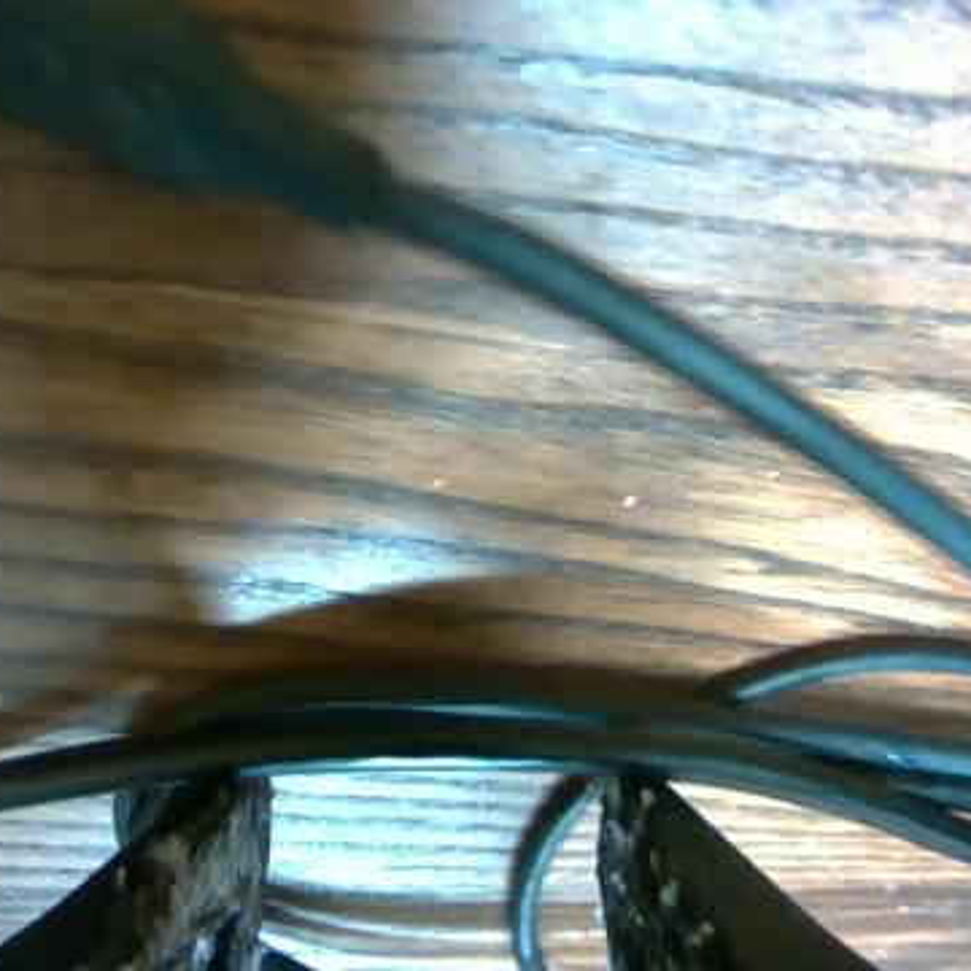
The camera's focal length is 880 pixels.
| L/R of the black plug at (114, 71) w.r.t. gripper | left |
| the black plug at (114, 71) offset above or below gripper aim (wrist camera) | 7 centimeters up |
